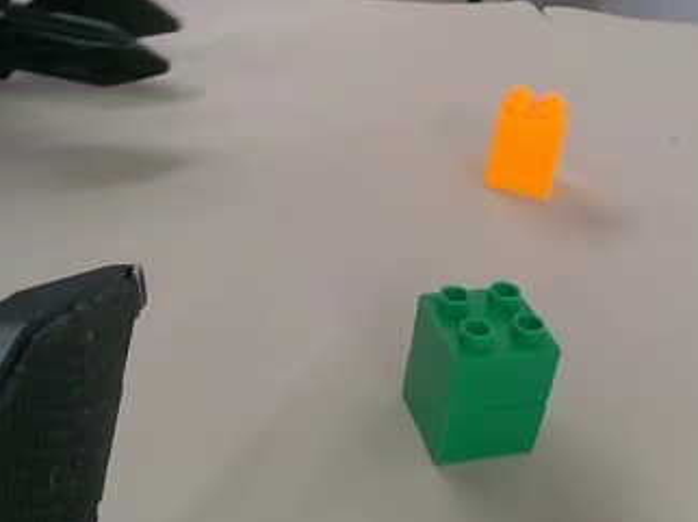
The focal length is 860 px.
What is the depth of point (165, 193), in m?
0.35
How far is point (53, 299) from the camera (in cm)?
8.0
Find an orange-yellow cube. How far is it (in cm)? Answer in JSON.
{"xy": [532, 126], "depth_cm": 38.7}
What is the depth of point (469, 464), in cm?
24.2
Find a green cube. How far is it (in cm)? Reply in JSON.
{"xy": [484, 358], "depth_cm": 22.5}
